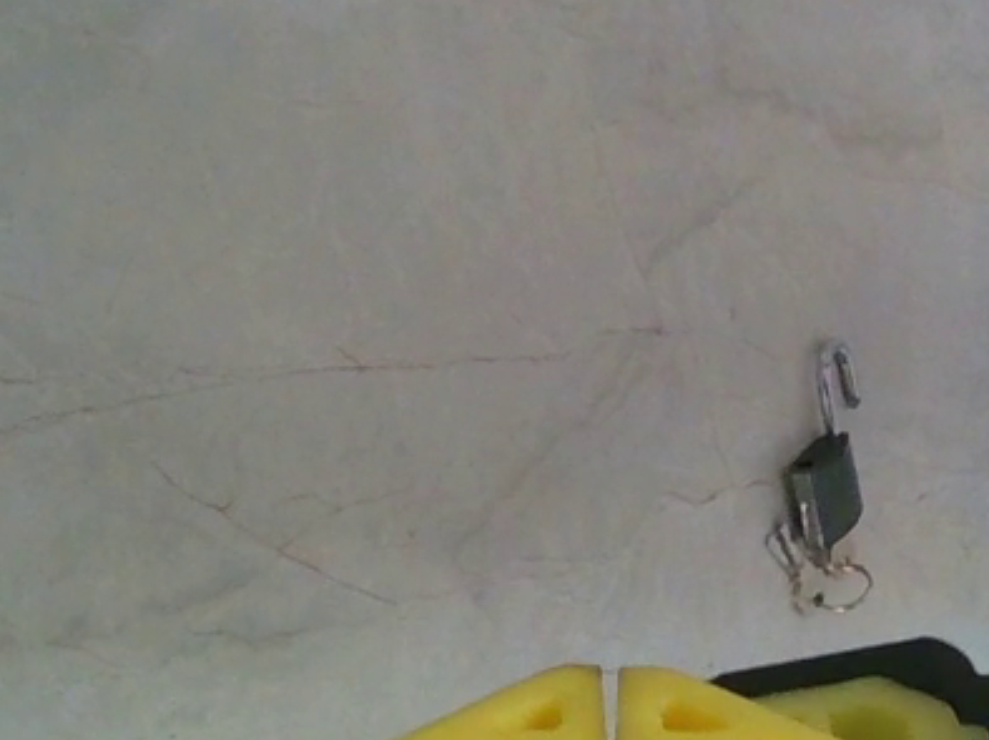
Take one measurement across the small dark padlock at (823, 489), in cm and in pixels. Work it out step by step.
True size ≈ 7.4 cm
Opposite edges: (820, 350), (826, 570)
Size in the image = √((826 − 820)² + (570 − 350)²) = 220 px
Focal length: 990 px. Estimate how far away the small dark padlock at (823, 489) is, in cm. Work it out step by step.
Depth = focal length × true size ÷ size in the image = 990 × 7.4 ÷ 220 = 33.3 cm
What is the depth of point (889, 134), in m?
0.375
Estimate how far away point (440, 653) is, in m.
0.218
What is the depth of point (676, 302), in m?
0.280
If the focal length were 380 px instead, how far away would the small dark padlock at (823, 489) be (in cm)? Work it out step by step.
Depth = focal length × true size ÷ size in the image = 380 × 7.4 ÷ 220 = 12.8 cm
